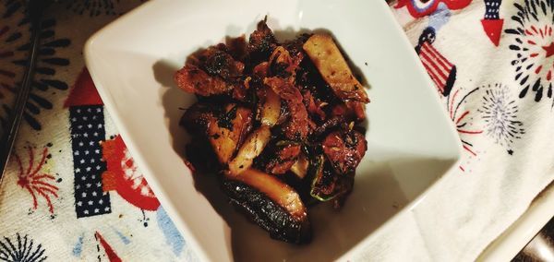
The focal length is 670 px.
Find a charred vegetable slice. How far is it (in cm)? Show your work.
Pixel: (268, 212)
Endpoints: (222, 182), (308, 241)
Apparent span = sqrt((308 - 222)**2 + (241 - 182)**2) = 104 px
True span ~ 4.8 cm
Distance = focal length * true span / apparent span = 670 * 4.8 / 104 = 30.9 cm
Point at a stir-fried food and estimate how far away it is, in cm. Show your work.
Pixel: (276, 125)
Endpoints: (239, 37), (309, 238)
Apparent span = sqrt((309 - 239)**2 + (238 - 37)**2) = 213 px
True span ~ 10.0 cm
Distance = focal length * true span / apparent span = 670 * 10.0 / 213 = 31.5 cm
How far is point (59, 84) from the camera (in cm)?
33.4
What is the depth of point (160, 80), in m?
0.31
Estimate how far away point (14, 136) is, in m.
0.32
